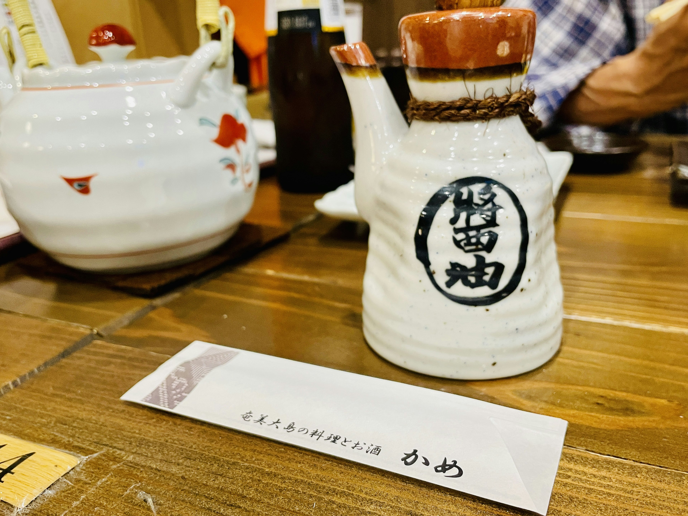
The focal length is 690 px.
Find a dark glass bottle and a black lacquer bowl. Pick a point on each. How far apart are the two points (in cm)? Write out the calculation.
Dark glass bottle: pixel (309, 104), depth: about 57.2 cm
Black lacquer bowl: pixel (596, 148), depth: about 62.7 cm
Offset in the image plane: about 25.9 cm
Depth offset = 62.7 - 57.2 = 5.5 cm
Distance = sqrt(offset in the image plane^2 + depth offset^2) = sqrt(25.9^2 + 5.5^2) = 26.5 cm
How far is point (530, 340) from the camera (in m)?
0.32
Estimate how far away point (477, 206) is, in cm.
30.4
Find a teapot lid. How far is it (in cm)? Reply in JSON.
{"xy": [104, 73], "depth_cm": 38.0}
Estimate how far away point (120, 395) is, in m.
0.31
